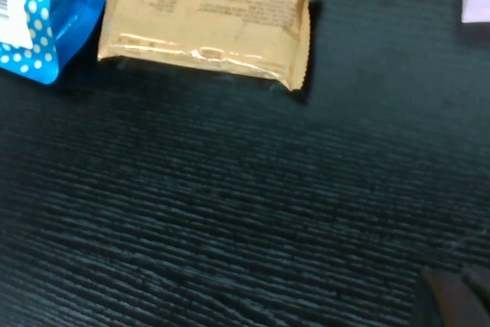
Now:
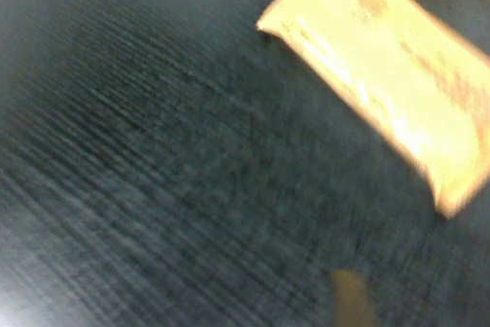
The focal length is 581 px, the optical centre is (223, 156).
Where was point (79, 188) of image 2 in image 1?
[11, 210]
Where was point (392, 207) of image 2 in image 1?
[255, 125]
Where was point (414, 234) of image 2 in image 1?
[278, 139]
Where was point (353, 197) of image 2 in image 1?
[224, 130]
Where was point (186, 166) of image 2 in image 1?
[91, 158]
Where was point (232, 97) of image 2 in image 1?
[107, 91]
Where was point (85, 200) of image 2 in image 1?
[18, 217]
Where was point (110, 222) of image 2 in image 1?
[45, 226]
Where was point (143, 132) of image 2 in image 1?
[47, 145]
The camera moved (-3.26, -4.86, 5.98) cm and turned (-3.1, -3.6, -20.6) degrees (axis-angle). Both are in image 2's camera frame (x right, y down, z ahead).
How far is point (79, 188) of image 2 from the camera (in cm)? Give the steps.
Match in image 1: (11, 210)
Lens distortion: small
Without the rotation = (11, 210) rotated by (3.1, 3.6, 20.6) degrees = (51, 108)
Parallax in y = 108 - 188 = -80 px
Pixels from centre = 108 - 156 = -48 px
Depth = (focal length * move down - pixels from centre * move ahead) / parallax = (581 * (-4.86) - (-48) * 5.98) / (-80) = (-2823.66 - (-287.04)) / (-80) = -2536.62 / (-80) = 31.7 cm
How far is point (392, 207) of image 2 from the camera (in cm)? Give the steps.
Match in image 1: (255, 125)
Lens distortion: small
Without the rotation = (255, 125) rotated by (3.1, 3.6, 20.6) degrees = (306, 114)
Parallax in y = 114 - 207 = -93 px
Pixels from centre = 114 - 156 = -42 px
Depth = (focal length * move down - pixels from centre * move ahead) / parallax = (581 * (-4.86) - (-42) * 5.98) / (-93) = (-2823.66 - (-251.16)) / (-93) = -2572.5 / (-93) = 27.7 cm
